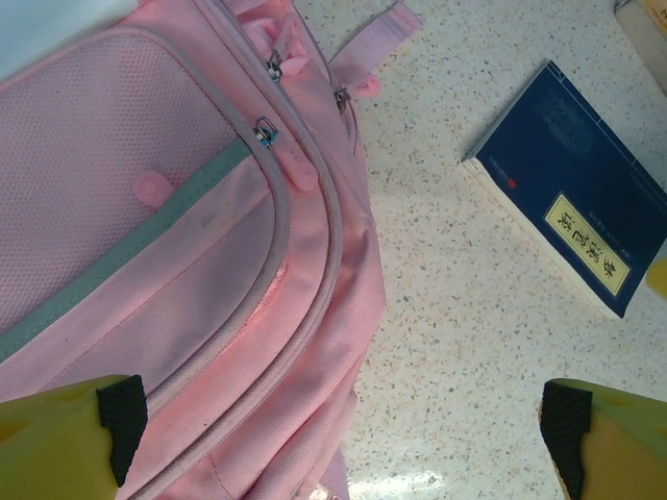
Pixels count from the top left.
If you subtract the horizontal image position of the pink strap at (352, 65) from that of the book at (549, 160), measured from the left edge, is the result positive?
Yes
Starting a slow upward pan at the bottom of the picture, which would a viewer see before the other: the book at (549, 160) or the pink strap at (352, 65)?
The book
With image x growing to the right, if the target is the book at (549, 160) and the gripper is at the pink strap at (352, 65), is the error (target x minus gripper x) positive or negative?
Positive
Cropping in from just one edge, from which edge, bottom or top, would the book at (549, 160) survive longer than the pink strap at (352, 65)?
Top
